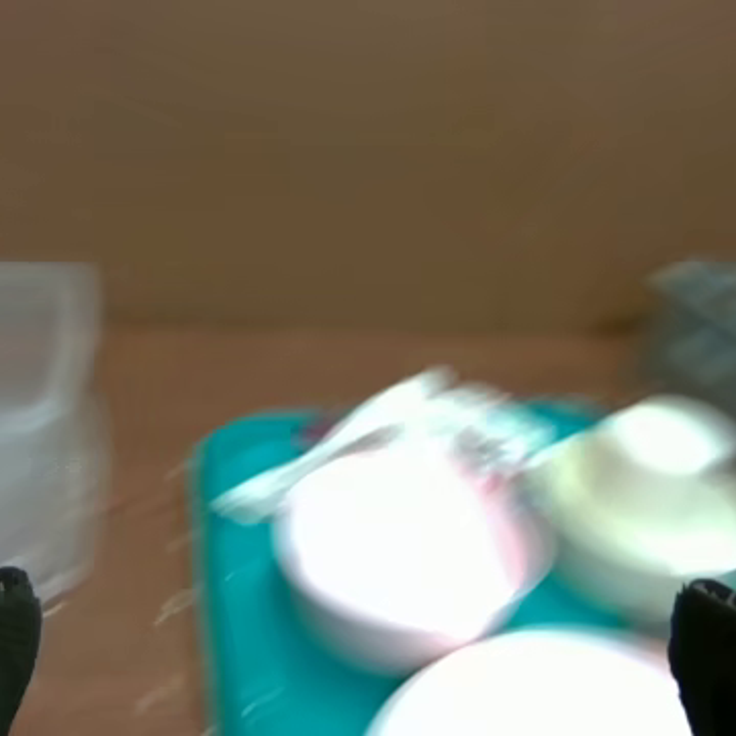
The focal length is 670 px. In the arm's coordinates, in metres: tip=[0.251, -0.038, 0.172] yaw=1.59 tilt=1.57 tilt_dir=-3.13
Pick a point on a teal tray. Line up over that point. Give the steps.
Teal tray: pixel (285, 692)
Where the gripper would land: below the image
Offset right in the image ≈ -0.008 m
Offset up in the image ≈ 0.124 m
Image right, in the arm's axes = (cos(yaw), sin(yaw)) = (cos(1.59), sin(1.59)) = (-0.019, 1.000)
Image up, in the arm's axes = (-sin(yaw), cos(yaw)) = (-1.000, -0.019)
Move = offset right · image right + offset up · image up = -0.008 · (-0.019, 1.000) + 0.124 · (-1.000, -0.019) = (-0.124, -0.010) m
New position = tip + move = (0.251, -0.038) + (-0.124, -0.010) = (0.127, -0.048) m
Distance to move = √((-0.124)² + (-0.010)²) = 0.124 m
Lined up before the move (within 0.02 m)? 0.124 ≥ 0.02, so no
